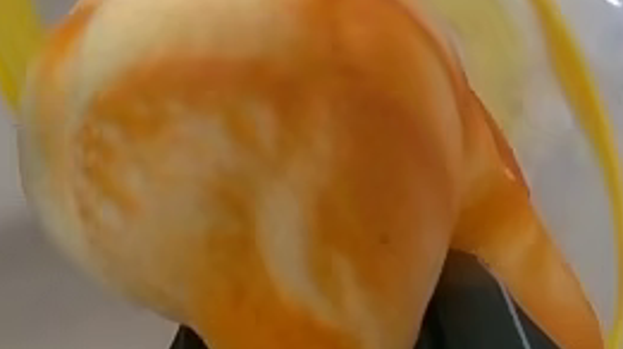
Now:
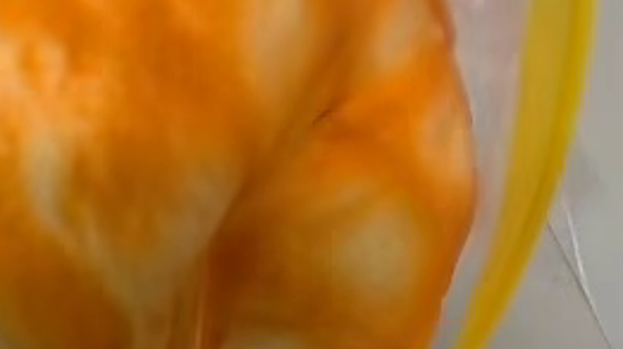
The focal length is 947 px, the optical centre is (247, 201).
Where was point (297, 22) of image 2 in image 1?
moved
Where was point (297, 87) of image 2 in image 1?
moved
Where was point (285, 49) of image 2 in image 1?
moved
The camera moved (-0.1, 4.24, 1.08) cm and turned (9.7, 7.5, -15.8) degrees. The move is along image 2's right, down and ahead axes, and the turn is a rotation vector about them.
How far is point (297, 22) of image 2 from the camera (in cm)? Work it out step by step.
Same point in image 1: it moved, so can't triangulate
Depth by eye ≈ 6.6 cm
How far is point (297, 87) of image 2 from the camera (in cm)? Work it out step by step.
Same point in image 1: it moved, so can't triangulate
Depth by eye ≈ 6.7 cm
